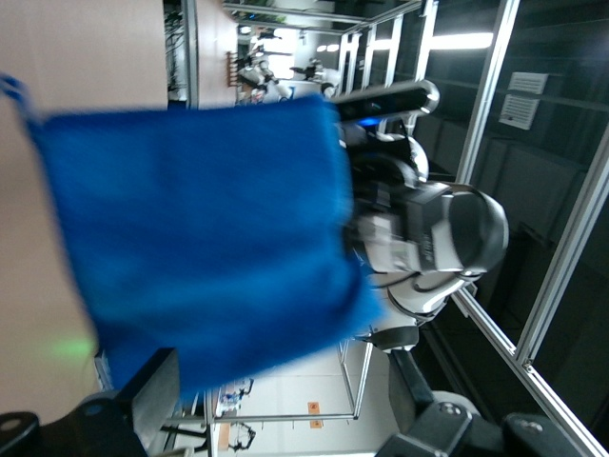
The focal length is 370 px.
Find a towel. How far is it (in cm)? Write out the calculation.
Pixel: (200, 238)
Edges: (63, 246), (341, 148)
Size in pixels = √((341 - 63)² + (246 - 148)²) = 295 px
Actual size ≈ 12.6 cm
Depth = focal length × actual size / size in pixels = 370 × 12.6 / 295 = 15.8 cm
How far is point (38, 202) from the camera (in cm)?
55.9
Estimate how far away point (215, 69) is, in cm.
223.0
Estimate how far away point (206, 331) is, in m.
0.169
